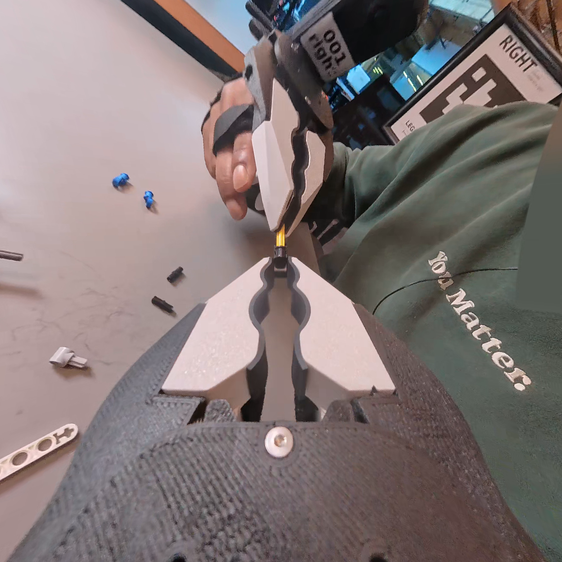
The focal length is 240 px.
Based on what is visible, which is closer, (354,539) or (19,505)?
(354,539)

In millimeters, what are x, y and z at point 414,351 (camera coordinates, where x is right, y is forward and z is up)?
(122, 215, -64)

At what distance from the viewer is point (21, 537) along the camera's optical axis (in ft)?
0.32

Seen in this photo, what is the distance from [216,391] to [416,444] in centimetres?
5.0

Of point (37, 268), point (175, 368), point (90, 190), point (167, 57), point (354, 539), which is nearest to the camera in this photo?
point (354, 539)

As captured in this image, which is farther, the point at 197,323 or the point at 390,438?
the point at 197,323

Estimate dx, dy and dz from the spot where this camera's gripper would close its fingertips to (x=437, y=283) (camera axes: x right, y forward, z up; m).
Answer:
(0.146, 0.068, -0.016)

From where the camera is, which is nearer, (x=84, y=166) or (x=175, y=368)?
(x=175, y=368)

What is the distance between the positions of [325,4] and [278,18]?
4663mm

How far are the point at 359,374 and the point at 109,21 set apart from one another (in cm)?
56.7

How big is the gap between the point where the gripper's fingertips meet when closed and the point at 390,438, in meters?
0.12

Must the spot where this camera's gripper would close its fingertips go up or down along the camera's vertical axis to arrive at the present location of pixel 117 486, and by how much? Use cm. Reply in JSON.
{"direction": "down", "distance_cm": 5.2}

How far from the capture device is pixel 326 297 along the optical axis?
3.91 inches

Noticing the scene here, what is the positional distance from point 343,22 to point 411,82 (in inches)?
241.28

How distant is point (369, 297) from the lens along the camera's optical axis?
0.26 m

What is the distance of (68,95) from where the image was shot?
0.23 meters

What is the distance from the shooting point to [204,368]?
70mm

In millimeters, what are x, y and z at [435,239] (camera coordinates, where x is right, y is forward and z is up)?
(160, 244, 43)

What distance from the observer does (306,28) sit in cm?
17.7

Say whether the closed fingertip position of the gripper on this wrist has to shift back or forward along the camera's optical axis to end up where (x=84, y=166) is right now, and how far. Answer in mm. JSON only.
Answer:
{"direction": "forward", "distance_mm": 49}

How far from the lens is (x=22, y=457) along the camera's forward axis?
0.348 feet

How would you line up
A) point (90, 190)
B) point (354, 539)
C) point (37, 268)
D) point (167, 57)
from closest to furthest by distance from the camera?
point (354, 539) < point (37, 268) < point (90, 190) < point (167, 57)

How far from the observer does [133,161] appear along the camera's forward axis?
23.8 centimetres

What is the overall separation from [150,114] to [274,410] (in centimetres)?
36.6

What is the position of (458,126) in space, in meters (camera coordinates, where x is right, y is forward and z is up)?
(0.204, 0.272, 0.178)

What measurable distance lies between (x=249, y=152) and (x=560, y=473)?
10.98 inches

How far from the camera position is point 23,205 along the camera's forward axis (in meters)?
0.16
